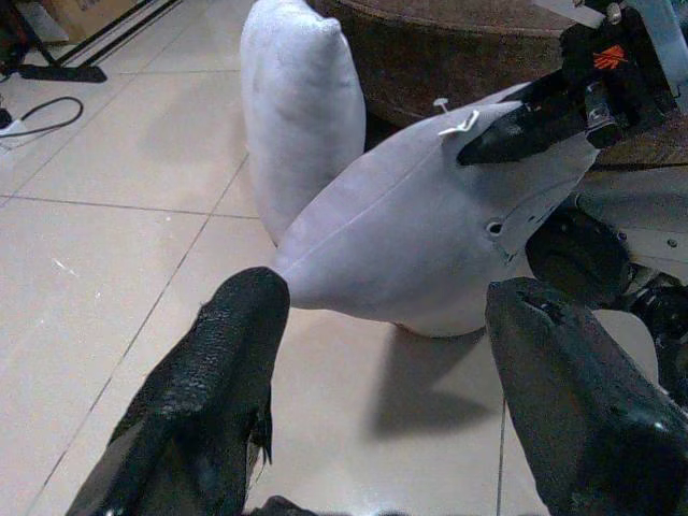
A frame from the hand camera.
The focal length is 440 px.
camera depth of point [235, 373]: 6.7cm
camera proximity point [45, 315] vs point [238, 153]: Point [45, 315]
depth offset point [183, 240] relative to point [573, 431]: 81.1cm
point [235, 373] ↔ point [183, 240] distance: 87.0cm
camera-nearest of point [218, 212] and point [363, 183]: Point [363, 183]
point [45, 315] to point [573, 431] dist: 96.6cm
